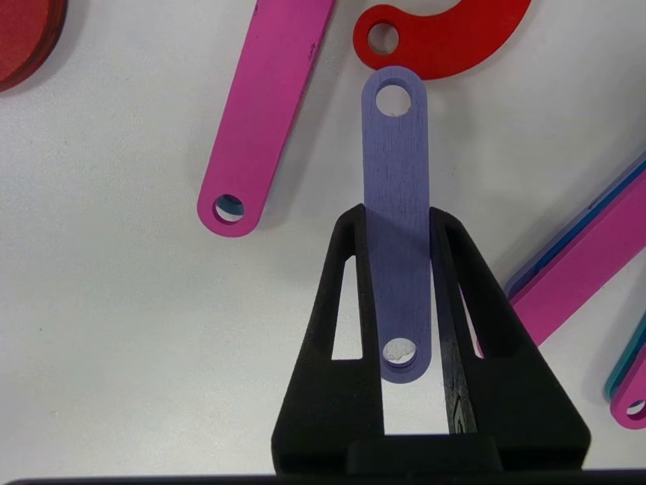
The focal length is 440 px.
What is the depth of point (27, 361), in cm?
15.6
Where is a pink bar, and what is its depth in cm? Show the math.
Pixel: (264, 115)
Edge pixels: (227, 100), (293, 123)
Size in the image = √((293 - 227)² + (123 - 100)²) = 70 px
True size ≈ 2.0 cm
Distance from the camera = focal length × true size / size in the image = 440 × 2.0 / 70 = 12.6 cm
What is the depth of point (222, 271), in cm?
15.2
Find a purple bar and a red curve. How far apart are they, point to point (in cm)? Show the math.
Purple bar: pixel (396, 222), depth ≈ 12.1 cm
Red curve: pixel (451, 36), depth ≈ 13.0 cm
Gap across the image ≈ 5.9 cm
Depth gap = 13.0 - 12.1 = 0.9 cm
Total distance = √(gap across the image² + depth gap²) = √(5.9² + 0.9²) = 6.0 cm
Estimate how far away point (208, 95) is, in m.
0.135
